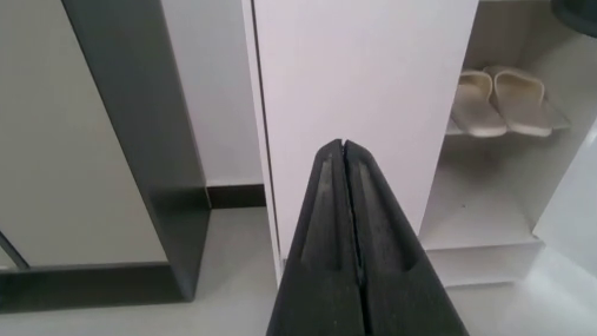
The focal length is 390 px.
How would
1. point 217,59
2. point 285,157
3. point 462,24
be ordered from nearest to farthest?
point 462,24
point 285,157
point 217,59

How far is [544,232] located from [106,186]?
2.203ft

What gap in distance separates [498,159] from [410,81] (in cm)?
43.8

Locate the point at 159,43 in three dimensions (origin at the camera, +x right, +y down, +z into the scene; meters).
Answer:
(-0.214, -0.192, 0.605)

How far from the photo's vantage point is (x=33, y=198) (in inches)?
20.81

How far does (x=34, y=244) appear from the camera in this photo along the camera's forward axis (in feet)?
1.943

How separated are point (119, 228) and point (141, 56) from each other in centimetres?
24.7

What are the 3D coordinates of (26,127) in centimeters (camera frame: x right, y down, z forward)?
(-31.3, -4.6, 45.5)

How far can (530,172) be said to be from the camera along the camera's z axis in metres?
0.659

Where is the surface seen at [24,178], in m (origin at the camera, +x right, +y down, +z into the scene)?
(-0.351, 0.014, 0.506)

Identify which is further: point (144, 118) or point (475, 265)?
point (475, 265)

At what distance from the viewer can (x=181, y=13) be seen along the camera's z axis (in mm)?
631

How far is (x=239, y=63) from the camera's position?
2.257 feet

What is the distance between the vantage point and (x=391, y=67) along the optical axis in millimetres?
425

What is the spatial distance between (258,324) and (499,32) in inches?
26.27

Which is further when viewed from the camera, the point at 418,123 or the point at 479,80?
the point at 479,80

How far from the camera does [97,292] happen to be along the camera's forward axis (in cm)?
70.4

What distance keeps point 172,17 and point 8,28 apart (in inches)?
11.30

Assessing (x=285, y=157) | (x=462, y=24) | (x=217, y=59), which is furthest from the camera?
(x=217, y=59)

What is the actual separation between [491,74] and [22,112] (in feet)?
2.110

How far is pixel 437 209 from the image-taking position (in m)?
0.700

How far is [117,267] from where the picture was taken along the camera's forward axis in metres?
0.629

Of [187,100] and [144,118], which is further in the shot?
[187,100]
